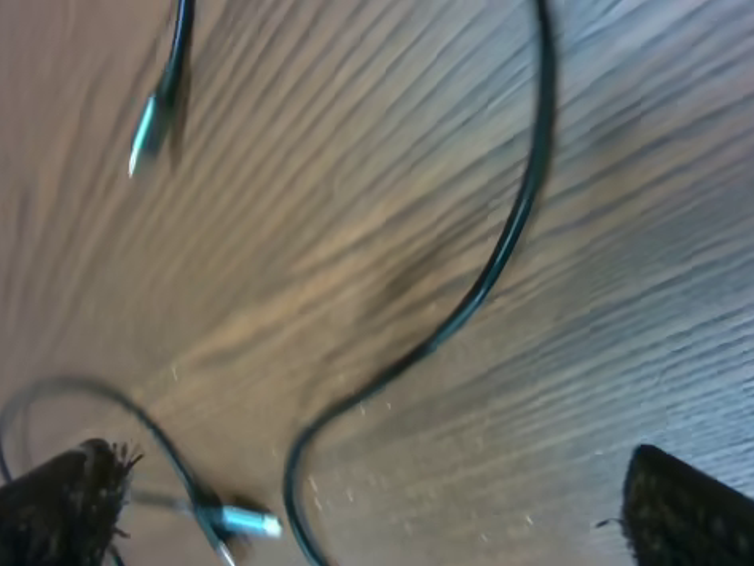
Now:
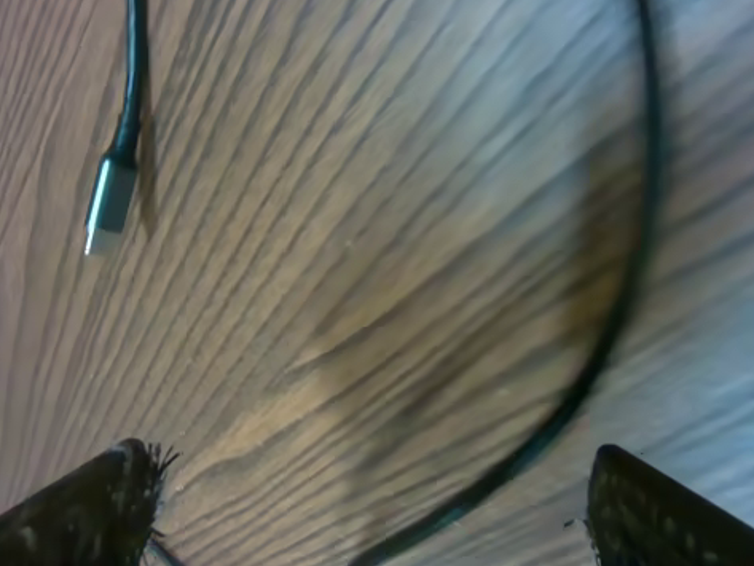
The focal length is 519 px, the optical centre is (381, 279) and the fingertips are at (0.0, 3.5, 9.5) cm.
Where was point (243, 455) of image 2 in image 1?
[231, 346]
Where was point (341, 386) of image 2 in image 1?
[317, 293]
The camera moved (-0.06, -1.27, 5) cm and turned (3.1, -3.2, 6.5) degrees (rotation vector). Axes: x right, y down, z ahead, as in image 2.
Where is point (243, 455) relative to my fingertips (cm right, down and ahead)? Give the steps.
In image 1: (231, 346)
Lens distortion: small
Without the rotation = (231, 346) rotated by (-3.1, 3.2, -6.5) degrees = (271, 388)
Parallax in y = 388 − 455 = -67 px
Pixels from centre = 388 − 279 = 109 px
Depth = (focal length × move down − pixels from centre × move ahead) / parallax = (519 × (-1.27) − 109 × 5) / (-67) = (-659.13 − 545) / (-67) = -1204.13 / (-67) = 18.0 cm
Right of the camera = (x − centre x) × depth / focal length = (243 − 381) × 18.0 / 519 = -4.8 cm
Down from the camera = (y − centre y) × depth / focal length = (455 − 279) × 18.0 / 519 = 6.1 cm
From the fingertips = (right, down, depth) − fingertips = (-4.8, 6.1, 18.0) − (0.0, 3.5, 9.5) = (-4.8, 2.6, 8.5) cm
Between the fingers? no
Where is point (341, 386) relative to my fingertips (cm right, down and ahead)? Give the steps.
In image 1: (317, 293)
Lens distortion: small
Without the rotation = (317, 293) rotated by (-3.1, 3.2, -6.5) degrees = (350, 326)
Parallax in y = 326 − 386 = -60 px
Pixels from centre = 326 − 279 = 47 px
Depth = (focal length × move down − pixels from centre × move ahead) / parallax = (519 × (-1.27) − 47 × 5) / (-60) = (-659.13 − 235) / (-60) = -894.13 / (-60) = 14.9 cm
Right of the camera = (x − centre x) × depth / focal length = (341 − 381) × 14.9 / 519 = -1.1 cm
Down from the camera = (y − centre y) × depth / focal length = (386 − 279) × 14.9 / 519 = 3.1 cm
From the fingertips = (right, down, depth) − fingertips = (-1.1, 3.1, 14.9) − (0.0, 3.5, 9.5) = (-1.1, -0.4, 5.4) cm
Between the fingers? no
